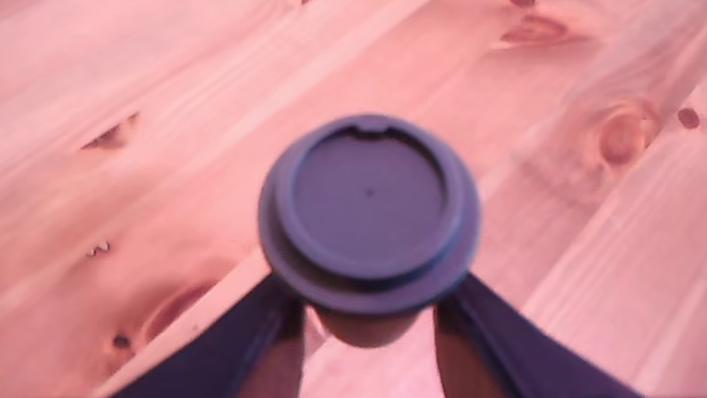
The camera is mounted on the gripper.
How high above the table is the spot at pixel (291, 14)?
0.0 inches.

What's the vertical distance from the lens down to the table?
9.3 inches.

